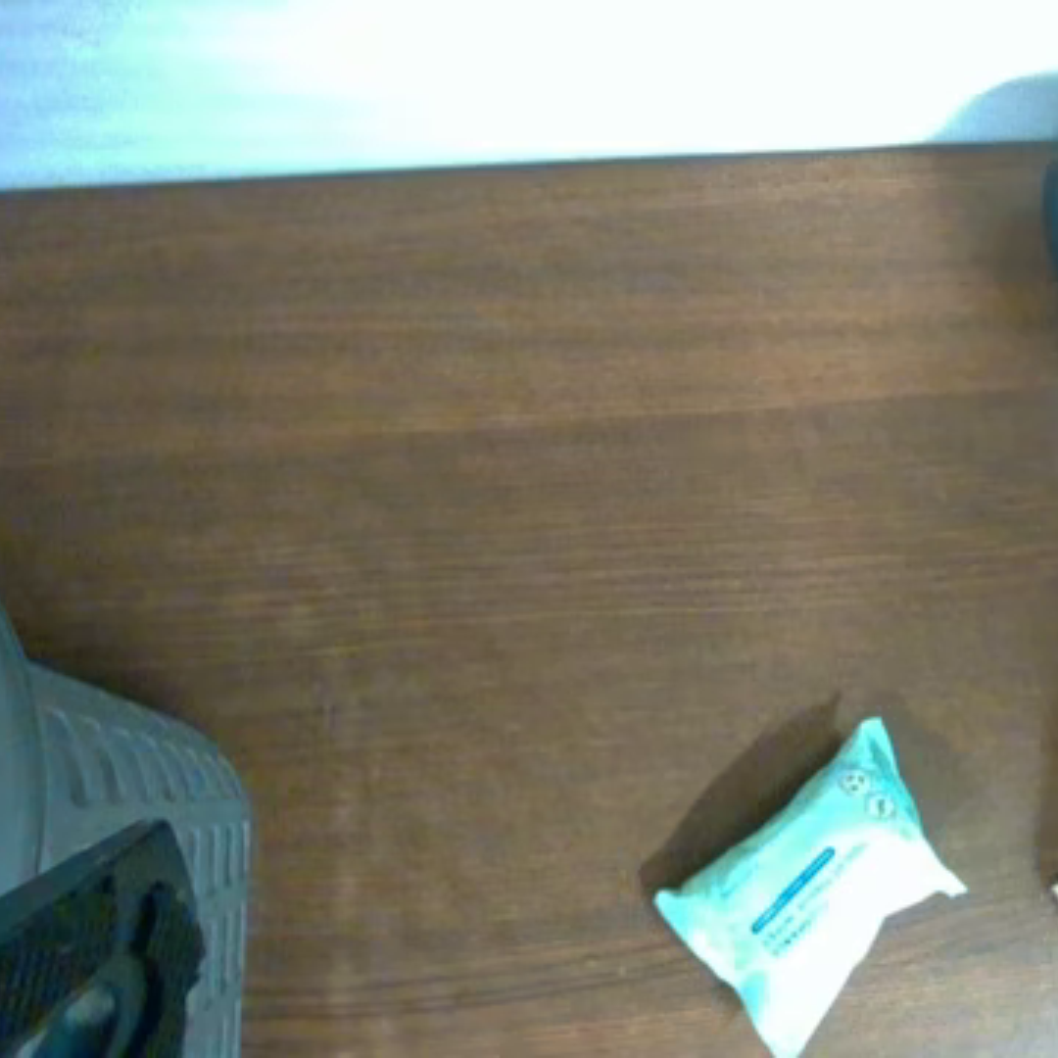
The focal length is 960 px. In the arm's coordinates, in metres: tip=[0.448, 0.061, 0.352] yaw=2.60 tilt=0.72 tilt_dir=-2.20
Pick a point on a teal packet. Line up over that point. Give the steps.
Teal packet: pixel (777, 912)
Where the gripper would land: (608, 804)
Gap right in the image ≈ 0.075 m
Gap up in the image ≈ -0.045 m
Image right, in the arm's axes = (cos(yaw), sin(yaw)) = (cos(2.60), sin(2.60)) = (-0.857, 0.516)
Image up, in the arm's axes = (-sin(yaw), cos(yaw)) = (-0.516, -0.857)
Move = gap right × image right + gap up × image up = 0.075 × (-0.857, 0.516) + (-0.045) × (-0.516, -0.857) = (-0.041, 0.077) m
Target = tip + move = (0.448, 0.061) + (-0.041, 0.077) = (0.407, 0.138) m
Distance to move = √((-0.041)² + 0.077²) = 0.087 m
Lined up already (within 0.02 m)? 0.087 ≥ 0.02, so no
